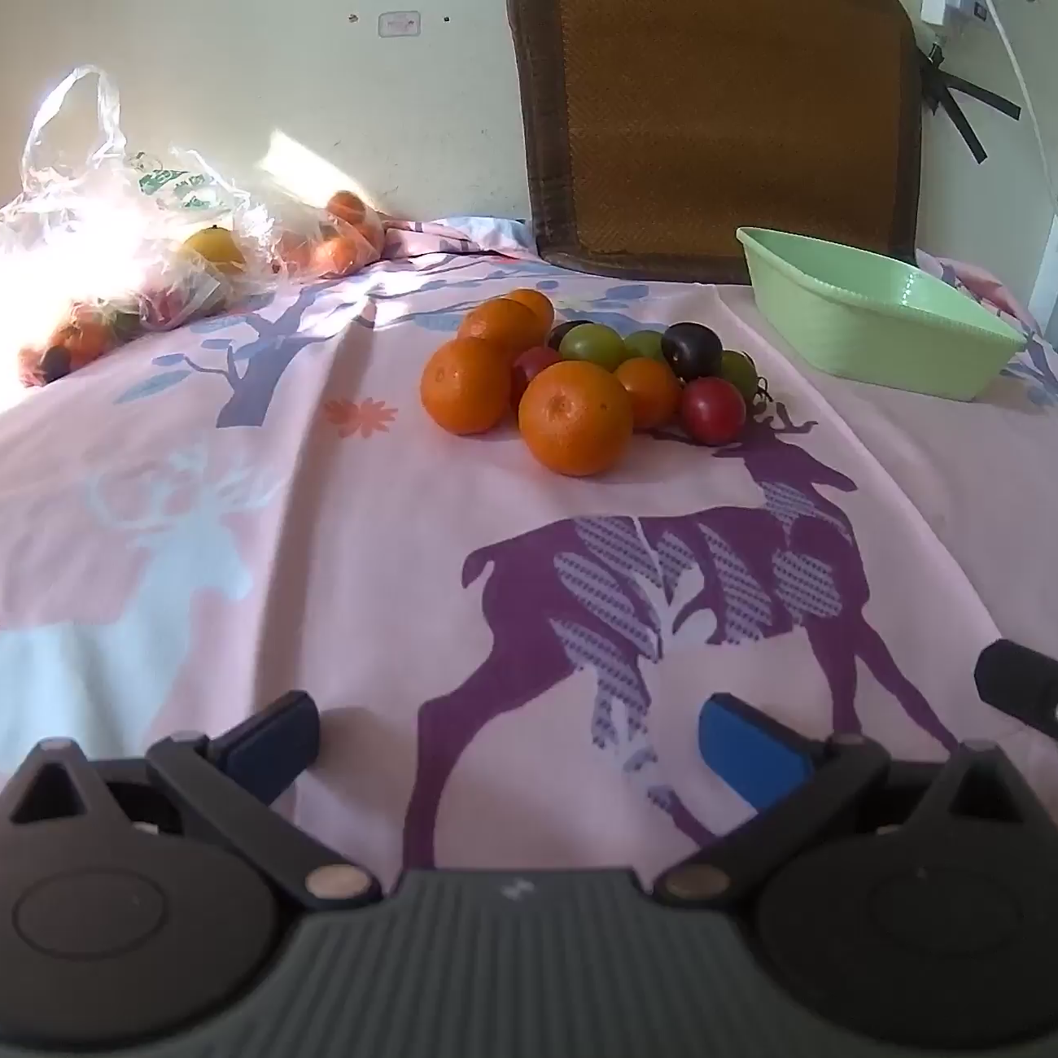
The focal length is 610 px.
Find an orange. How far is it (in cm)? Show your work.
Location: (576, 417)
Edges: (518, 418), (633, 418)
Apparent size = 633 - 518 = 115 px
Real size ≈ 4.1 cm
Depth = focal length × real size / apparent size = 610 × 4.1 / 115 = 21.7 cm
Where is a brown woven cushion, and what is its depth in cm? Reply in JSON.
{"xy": [675, 123], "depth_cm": 40.6}
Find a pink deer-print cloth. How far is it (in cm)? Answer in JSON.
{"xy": [238, 512], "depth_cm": 20.4}
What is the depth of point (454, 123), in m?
0.418
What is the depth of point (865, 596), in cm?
18.1
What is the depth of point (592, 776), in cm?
14.1
